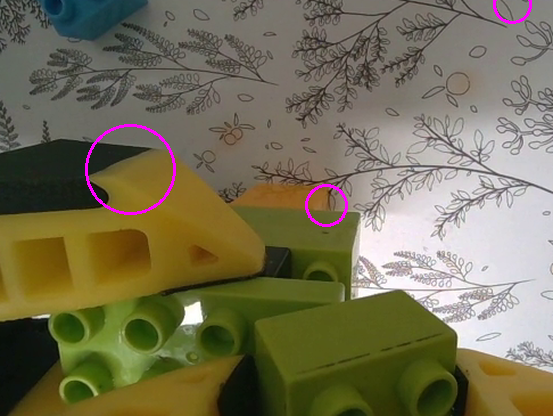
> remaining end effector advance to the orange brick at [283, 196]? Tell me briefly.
Roughly 3.7 in.
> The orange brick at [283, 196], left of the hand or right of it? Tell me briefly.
Left, no doubt.
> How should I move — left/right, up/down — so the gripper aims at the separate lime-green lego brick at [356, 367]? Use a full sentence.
The move is 0.1 in to the right and 0.7 in up.
